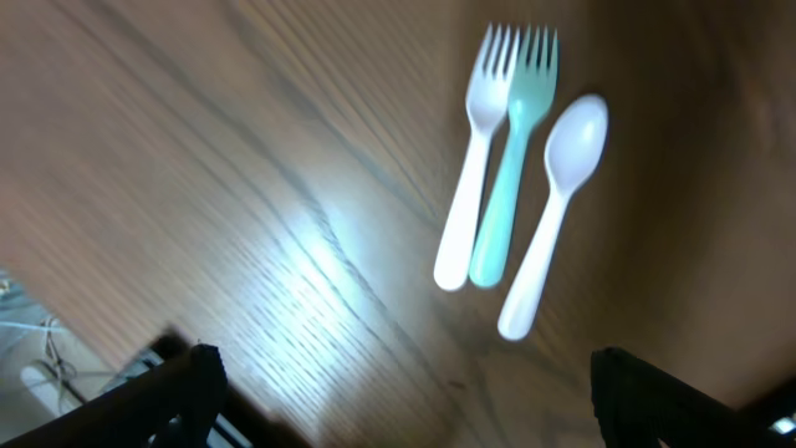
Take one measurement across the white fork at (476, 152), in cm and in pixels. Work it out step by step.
Physical size ≈ 16.4 cm
Edges: (450, 290), (501, 29)
Size in pixels = √((501 − 450)² + (290 − 29)²) = 266 px
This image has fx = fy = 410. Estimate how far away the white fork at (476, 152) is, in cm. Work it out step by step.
Depth = focal length × physical size / size in pixels = 410 × 16.4 / 266 = 25.3 cm
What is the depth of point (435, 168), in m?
0.258
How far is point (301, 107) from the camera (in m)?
0.255
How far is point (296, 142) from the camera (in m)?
0.260
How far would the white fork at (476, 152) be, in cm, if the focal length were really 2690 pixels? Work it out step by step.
Depth = focal length × physical size / size in pixels = 2690 × 16.4 / 266 = 165.8 cm
